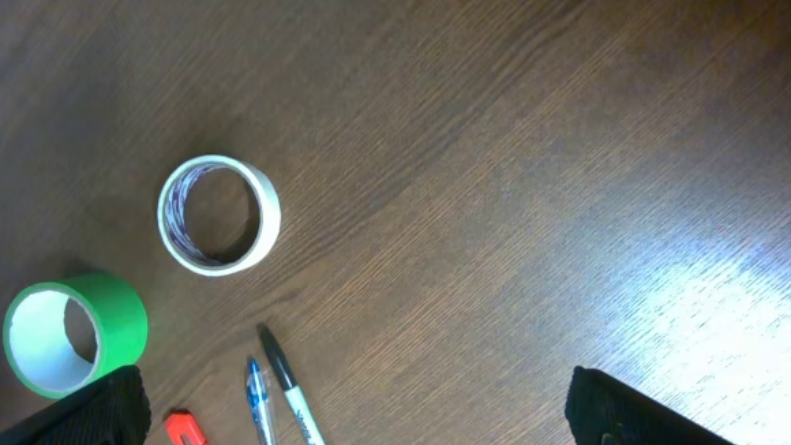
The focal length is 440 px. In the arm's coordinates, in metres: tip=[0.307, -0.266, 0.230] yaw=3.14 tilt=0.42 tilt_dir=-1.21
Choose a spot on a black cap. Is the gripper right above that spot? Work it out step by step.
Black cap: at (276, 356)
Where the gripper would land: (413, 262)
Error right in the image ~ -0.105 m
Error up in the image ~ -0.075 m
Image right, in the arm's axes = (cos(yaw), sin(yaw)) = (cos(3.14), sin(3.14)) = (-1.000, 0.002)
Image up, in the arm's axes = (-sin(yaw), cos(yaw)) = (-0.002, -1.000)
Move = error right * image right + error up * image up = -0.105 * (-1.000, 0.002) + (-0.075) * (-0.002, -1.000) = (0.105, 0.075) m
New position = tip + move = (0.307, -0.266) + (0.105, 0.075) = (0.412, -0.191) m
Distance to move = sqrt(0.105**2 + 0.075**2) = 0.129 m
Lined up (within 0.02 m)? 0.129 >= 0.02, so no
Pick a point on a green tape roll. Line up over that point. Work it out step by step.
Green tape roll: at (55, 371)
Where the gripper would land: (413, 262)
Error right in the image ~ -0.286 m
Error up in the image ~ -0.092 m
Image right, in the arm's axes = (cos(yaw), sin(yaw)) = (cos(3.14), sin(3.14)) = (-1.000, 0.002)
Image up, in the arm's axes = (-sin(yaw), cos(yaw)) = (-0.002, -1.000)
Move = error right * image right + error up * image up = -0.286 * (-1.000, 0.002) + (-0.092) * (-0.002, -1.000) = (0.286, 0.091) m
New position = tip + move = (0.307, -0.266) + (0.286, 0.091) = (0.593, -0.175) m
Distance to move = sqrt(0.286**2 + 0.091**2) = 0.300 m
Lined up before the move (within 0.02 m)? 0.300 >= 0.02, so no
